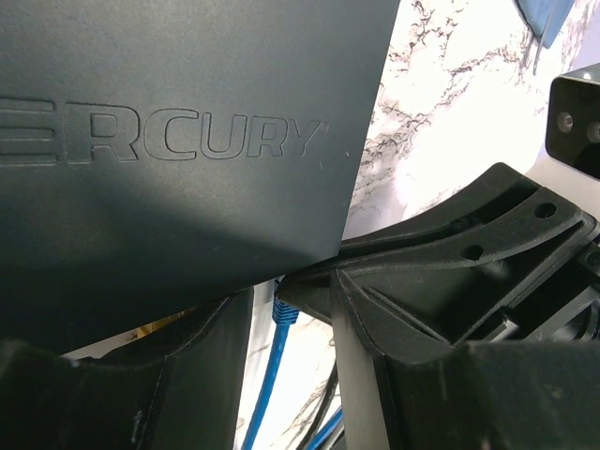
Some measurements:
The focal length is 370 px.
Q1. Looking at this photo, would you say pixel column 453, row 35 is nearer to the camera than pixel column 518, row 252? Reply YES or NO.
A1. NO

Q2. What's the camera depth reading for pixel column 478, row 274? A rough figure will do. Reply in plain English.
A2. The z-distance from the camera to pixel column 478, row 274 is 16 centimetres.

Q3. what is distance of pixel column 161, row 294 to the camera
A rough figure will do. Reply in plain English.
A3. The z-distance from the camera to pixel column 161, row 294 is 10 centimetres.

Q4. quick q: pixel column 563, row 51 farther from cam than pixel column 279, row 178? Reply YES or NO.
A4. YES

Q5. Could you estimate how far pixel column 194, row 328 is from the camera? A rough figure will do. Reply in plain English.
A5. The camera's distance to pixel column 194, row 328 comes out to 9 centimetres.

